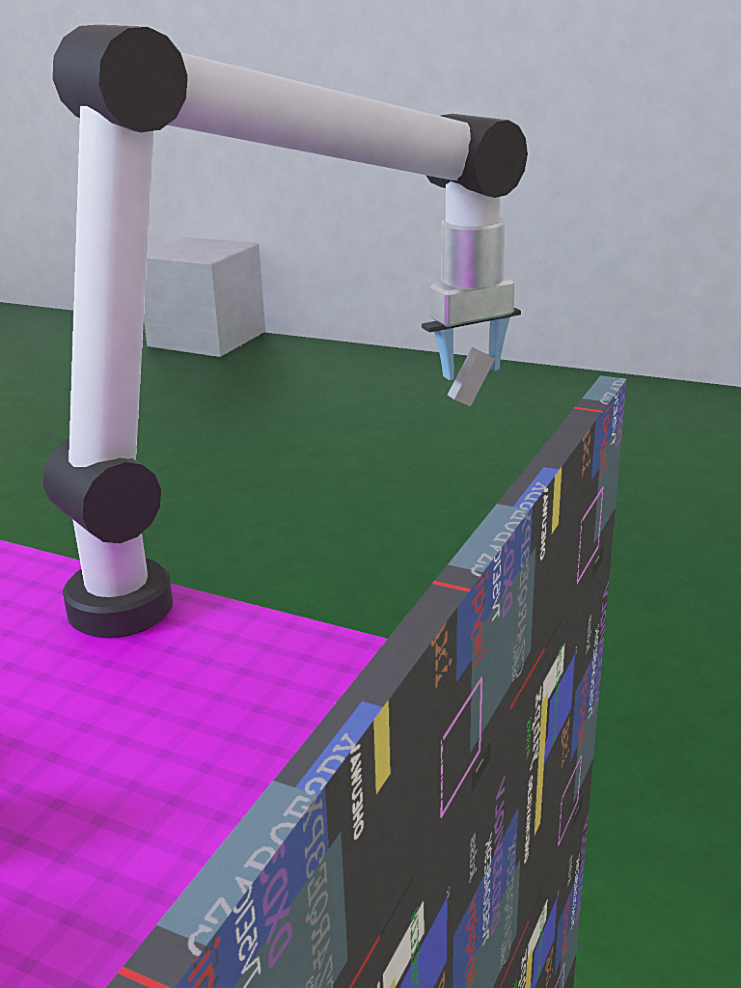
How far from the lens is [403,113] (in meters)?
1.040

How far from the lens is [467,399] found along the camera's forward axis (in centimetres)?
126.2

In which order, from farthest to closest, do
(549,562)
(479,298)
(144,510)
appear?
(479,298) → (144,510) → (549,562)

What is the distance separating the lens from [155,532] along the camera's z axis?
2.546 metres

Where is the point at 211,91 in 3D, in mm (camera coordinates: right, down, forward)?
(-135, -342, 891)

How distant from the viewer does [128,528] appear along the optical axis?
0.970m

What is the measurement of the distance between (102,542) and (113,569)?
0.031m

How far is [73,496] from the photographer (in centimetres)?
94.4

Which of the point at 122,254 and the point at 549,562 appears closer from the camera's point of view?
the point at 549,562

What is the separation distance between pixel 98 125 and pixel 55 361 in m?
2.978

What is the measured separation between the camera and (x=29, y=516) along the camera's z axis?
2.636 m

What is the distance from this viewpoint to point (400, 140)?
1035mm

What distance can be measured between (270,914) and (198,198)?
3.666 metres

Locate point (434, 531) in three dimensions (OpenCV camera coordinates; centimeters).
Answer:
(15.4, 8.9, 251.2)

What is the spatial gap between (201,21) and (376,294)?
1.069 metres

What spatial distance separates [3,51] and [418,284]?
1.785 metres

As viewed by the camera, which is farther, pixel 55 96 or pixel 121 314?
pixel 55 96

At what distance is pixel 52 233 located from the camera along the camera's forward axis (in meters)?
4.120

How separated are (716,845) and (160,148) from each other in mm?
3078

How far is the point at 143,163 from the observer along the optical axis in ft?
2.870

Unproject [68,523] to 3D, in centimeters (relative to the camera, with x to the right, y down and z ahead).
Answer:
(-74.9, 7.3, 259.8)

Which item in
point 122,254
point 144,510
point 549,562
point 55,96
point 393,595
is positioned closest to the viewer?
point 549,562

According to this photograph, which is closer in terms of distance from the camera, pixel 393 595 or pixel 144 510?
pixel 144 510
